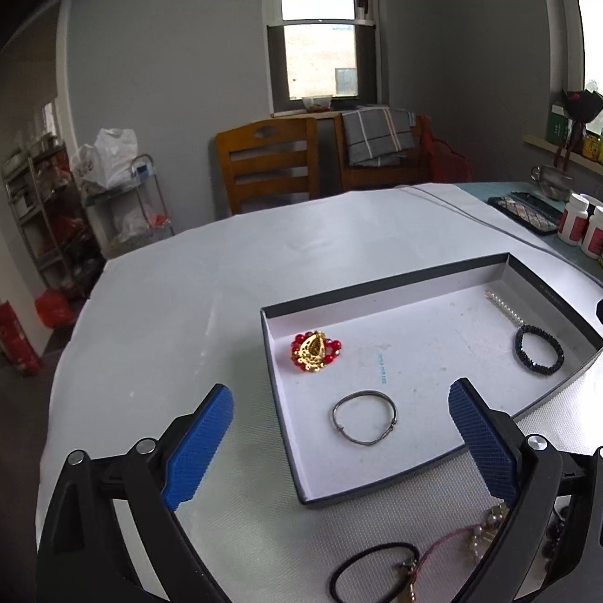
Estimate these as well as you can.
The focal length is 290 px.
Q1. Going left to right through the image, is the shallow dark box lid the first of the shallow dark box lid and the red-and-gold brooch you would count?
A1. no

Q2. If the red-and-gold brooch were moved halfway toward the shallow dark box lid, would it then be right of the shallow dark box lid in the camera's view?
A2. no

